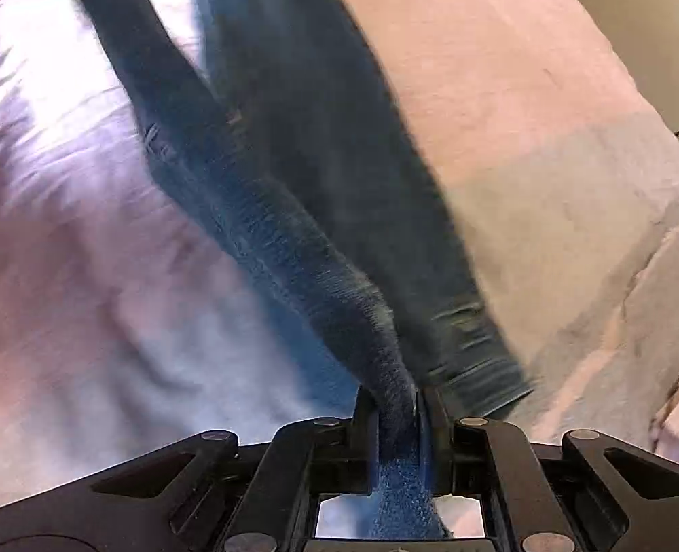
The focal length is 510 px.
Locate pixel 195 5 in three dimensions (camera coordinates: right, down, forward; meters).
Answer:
(-0.160, -0.282, 0.466)

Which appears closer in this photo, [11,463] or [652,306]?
[11,463]

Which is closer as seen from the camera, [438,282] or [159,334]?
[159,334]

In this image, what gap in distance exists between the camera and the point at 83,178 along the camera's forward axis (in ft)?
1.057

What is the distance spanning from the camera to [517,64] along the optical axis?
29.27 inches

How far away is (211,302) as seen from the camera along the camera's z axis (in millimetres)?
336

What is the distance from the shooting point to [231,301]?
1.128ft

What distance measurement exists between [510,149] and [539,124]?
11.6cm

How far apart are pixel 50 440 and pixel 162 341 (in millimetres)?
98

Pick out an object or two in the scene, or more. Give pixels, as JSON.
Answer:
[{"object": "grey-white band", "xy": [577, 189]}]

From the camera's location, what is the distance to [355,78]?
532 mm

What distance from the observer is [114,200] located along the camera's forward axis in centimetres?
32.7

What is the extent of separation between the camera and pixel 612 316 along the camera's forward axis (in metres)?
0.593

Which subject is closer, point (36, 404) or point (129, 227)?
point (36, 404)

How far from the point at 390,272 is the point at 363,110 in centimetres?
19.1

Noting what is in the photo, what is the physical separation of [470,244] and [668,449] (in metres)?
0.364

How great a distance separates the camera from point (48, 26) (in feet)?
1.171

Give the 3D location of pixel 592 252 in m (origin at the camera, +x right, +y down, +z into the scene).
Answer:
(0.345, -0.033, 0.631)
